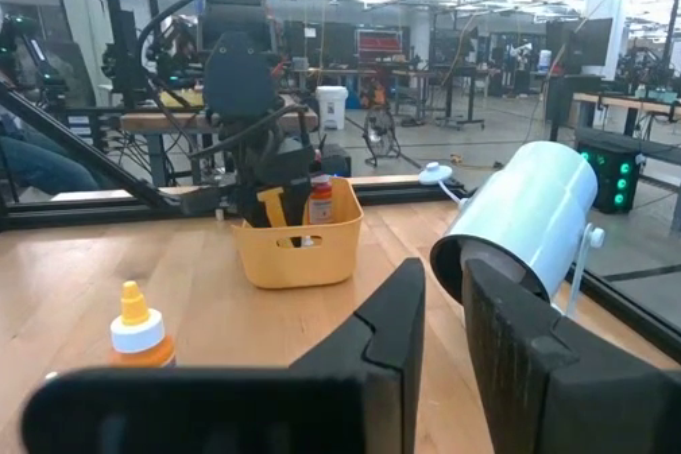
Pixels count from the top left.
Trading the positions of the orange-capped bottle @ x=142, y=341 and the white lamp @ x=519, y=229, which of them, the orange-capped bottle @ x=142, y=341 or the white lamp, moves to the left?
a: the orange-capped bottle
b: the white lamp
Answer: b: the white lamp
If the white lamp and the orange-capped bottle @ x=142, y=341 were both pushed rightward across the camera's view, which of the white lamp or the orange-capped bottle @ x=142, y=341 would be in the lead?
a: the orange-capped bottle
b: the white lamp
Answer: b: the white lamp
